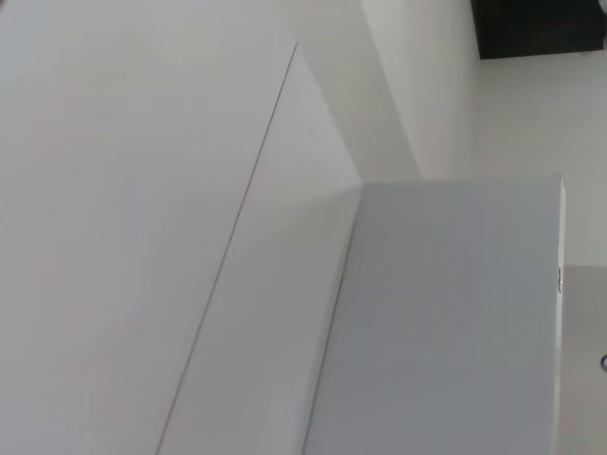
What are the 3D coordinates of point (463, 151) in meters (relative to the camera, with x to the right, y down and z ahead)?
(0.614, -0.294, 2.144)

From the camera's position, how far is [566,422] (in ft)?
5.411

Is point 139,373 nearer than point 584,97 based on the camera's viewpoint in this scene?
Yes

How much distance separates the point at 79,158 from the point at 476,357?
674 mm

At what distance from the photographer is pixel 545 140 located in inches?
84.25

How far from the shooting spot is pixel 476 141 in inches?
88.78

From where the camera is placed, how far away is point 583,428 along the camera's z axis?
162.2 cm

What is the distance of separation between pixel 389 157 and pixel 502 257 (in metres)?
0.477

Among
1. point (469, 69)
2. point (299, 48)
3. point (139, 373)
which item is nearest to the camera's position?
point (139, 373)

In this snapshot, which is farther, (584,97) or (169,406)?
(584,97)

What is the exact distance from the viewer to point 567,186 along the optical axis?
2.015 meters

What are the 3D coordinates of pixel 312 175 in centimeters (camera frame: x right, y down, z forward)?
(2.6, -9.3, 98.2)

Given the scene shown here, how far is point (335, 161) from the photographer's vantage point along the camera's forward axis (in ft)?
3.485

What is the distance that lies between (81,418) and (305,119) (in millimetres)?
589

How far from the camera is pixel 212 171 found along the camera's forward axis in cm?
72.5

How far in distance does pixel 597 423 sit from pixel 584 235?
0.603 meters

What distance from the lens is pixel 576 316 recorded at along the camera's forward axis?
1786 millimetres

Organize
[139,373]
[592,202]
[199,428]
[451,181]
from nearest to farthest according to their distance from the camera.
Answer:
[139,373] → [199,428] → [451,181] → [592,202]

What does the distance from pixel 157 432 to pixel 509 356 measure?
1.806 ft

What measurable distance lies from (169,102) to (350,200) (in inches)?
21.33

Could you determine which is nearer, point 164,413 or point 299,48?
point 164,413

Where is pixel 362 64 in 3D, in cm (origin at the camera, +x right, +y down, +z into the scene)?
(13.9, -35.1, 122.8)

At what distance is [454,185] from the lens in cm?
109.9
